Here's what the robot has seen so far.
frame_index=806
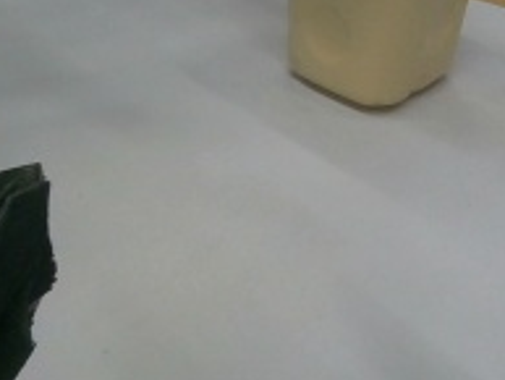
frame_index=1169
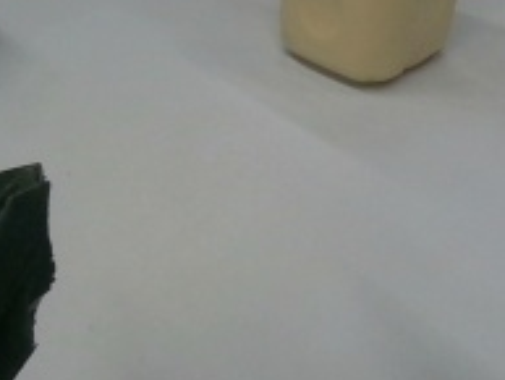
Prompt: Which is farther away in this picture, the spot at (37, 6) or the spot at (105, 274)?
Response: Probably the spot at (37, 6).

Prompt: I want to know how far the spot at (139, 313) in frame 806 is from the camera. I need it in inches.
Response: Roughly 8.7 in from the viewpoint.

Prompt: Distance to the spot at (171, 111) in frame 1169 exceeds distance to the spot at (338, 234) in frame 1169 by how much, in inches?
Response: 2.8 in farther.

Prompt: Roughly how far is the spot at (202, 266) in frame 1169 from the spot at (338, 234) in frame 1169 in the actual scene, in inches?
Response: Close to 2.3 in.

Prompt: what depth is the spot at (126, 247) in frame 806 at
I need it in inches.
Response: The spot at (126, 247) in frame 806 sits about 9.7 in away.

